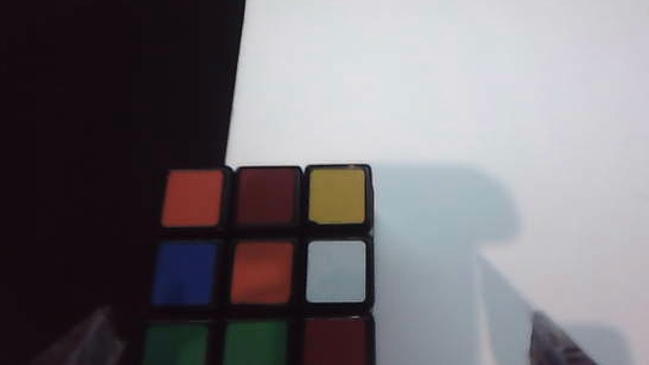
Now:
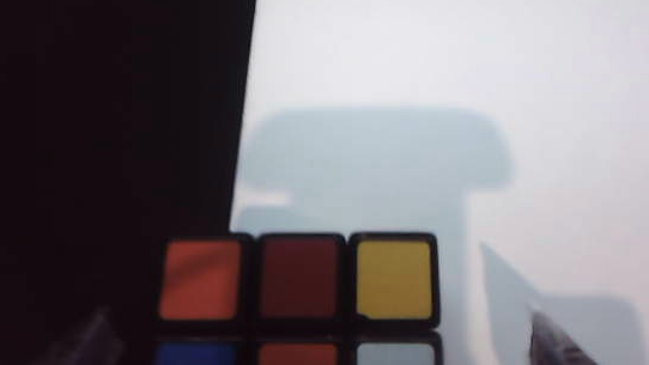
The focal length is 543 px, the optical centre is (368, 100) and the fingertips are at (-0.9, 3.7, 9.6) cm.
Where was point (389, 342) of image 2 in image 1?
[333, 240]
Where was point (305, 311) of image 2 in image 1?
[271, 219]
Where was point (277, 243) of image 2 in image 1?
[250, 173]
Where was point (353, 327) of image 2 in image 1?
[306, 228]
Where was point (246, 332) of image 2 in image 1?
[225, 236]
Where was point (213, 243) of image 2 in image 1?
[203, 173]
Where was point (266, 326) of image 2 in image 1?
[241, 231]
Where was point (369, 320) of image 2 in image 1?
[318, 224]
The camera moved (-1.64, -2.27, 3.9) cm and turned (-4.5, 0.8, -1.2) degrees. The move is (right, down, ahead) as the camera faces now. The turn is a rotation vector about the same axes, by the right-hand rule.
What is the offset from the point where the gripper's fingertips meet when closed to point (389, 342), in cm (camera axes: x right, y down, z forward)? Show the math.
Match in image 1: (333, 240)
Lens distortion: small
With the camera's turn undone = (333, 240) rotated by (4.5, -0.8, 1.2) degrees = (324, 195)
Disparity in y = 195 - 342 = -147 px
Pixels from centre = 195 - 100 = 95 px
Depth = (focal length * move down - pixels from centre * move ahead) / disparity = (543 * (-2.27) - 95 * 3.9) / (-147) = (-1232.61 - 370.5) / (-147) = -1603.11 / (-147) = 10.9 cm
Right of the camera = (x - centre x) * depth / focal length = (389 - 368) * 10.9 / 543 = 0.4 cm
Down from the camera = (y - centre y) * depth / focal length = (342 - 100) * 10.9 / 543 = 4.9 cm
From the fingertips = (right, down, depth) - fingertips = (0.4, 4.9, 10.9) - (-0.9, 3.7, 9.6) = (1.3, 1.2, 1.3) cm
Would closing now pinch that exact spot? maybe
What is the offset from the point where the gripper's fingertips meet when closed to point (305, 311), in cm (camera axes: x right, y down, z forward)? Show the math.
Match in image 1: (271, 219)
Lens distortion: small
With the camera's turn undone = (271, 219) rotated by (4.5, -0.8, 1.2) degrees = (263, 173)
Disparity in y = 173 - 311 = -138 px
Pixels from centre = 173 - 100 = 73 px
Depth = (focal length * move down - pixels from centre * move ahead) / disparity = (543 * (-2.27) - 73 * 3.9) / (-138) = (-1232.61 - 284.7) / (-138) = -1517.31 / (-138) = 11.0 cm
Right of the camera = (x - centre x) * depth / focal length = (305 - 368) * 11.0 / 543 = -1.3 cm
Down from the camera = (y - centre y) * depth / focal length = (311 - 100) * 11.0 / 543 = 4.3 cm
From the fingertips = (right, down, depth) - fingertips = (-1.3, 4.3, 11.0) - (-0.9, 3.7, 9.6) = (-0.4, 0.6, 1.4) cm
Would closing now pinch that exact spot? maybe
